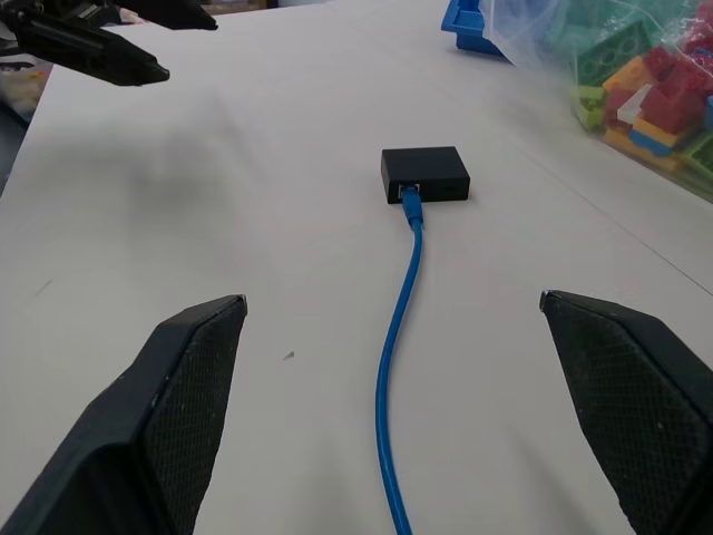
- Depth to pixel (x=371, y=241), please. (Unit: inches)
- 10.0 in or so.
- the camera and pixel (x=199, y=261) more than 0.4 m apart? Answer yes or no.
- no
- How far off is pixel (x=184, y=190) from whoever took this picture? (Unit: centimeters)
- Depth: 29.9 cm.
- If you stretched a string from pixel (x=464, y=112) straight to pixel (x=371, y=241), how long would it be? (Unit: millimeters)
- About 202 mm.
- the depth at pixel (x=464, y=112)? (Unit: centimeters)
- About 38.8 cm from the camera.
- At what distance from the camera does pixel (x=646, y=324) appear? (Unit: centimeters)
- Approximately 7.5 cm.
